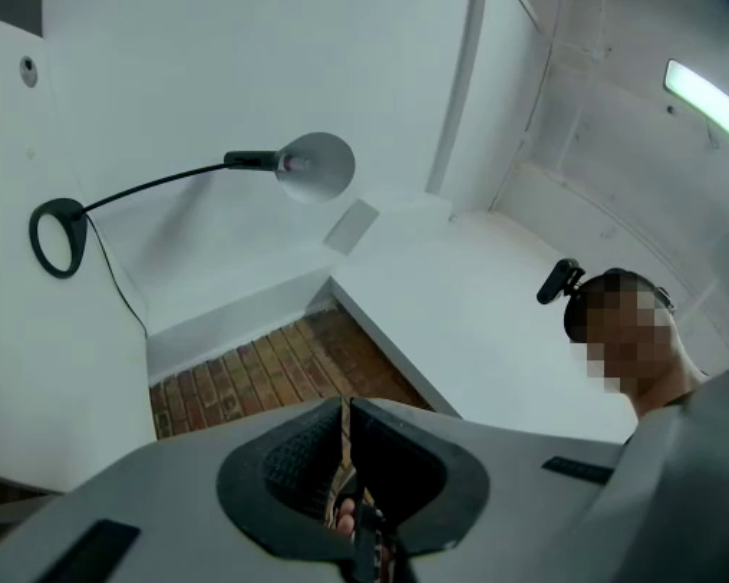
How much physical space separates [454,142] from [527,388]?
3.246 feet

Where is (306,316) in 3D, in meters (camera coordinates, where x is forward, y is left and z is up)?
(0.783, 0.216, -0.094)

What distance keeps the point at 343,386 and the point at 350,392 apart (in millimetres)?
28

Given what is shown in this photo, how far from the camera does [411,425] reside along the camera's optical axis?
74mm

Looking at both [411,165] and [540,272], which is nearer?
[411,165]

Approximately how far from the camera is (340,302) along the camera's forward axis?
30.34 inches

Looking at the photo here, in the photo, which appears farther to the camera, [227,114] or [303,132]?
[303,132]

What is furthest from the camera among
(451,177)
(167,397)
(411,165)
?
(451,177)

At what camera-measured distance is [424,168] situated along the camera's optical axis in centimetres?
91.1

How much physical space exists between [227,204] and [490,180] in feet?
4.920

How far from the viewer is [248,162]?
37.0cm

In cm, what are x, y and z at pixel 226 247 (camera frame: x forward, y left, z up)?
(57.7, 42.0, 13.6)

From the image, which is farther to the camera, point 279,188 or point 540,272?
point 540,272

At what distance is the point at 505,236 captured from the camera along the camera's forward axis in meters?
1.246

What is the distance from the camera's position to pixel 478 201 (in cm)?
133.0

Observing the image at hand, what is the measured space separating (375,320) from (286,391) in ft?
1.111

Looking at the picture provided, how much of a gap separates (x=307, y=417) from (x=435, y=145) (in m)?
1.105

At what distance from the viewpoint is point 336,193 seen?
392 mm

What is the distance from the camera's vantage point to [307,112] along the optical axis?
477mm

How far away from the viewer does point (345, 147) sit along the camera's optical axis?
33.6 cm

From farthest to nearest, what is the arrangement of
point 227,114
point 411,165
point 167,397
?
point 411,165
point 167,397
point 227,114

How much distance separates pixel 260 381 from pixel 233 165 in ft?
1.899

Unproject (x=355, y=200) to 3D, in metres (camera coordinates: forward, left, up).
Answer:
(0.791, 0.032, 0.350)
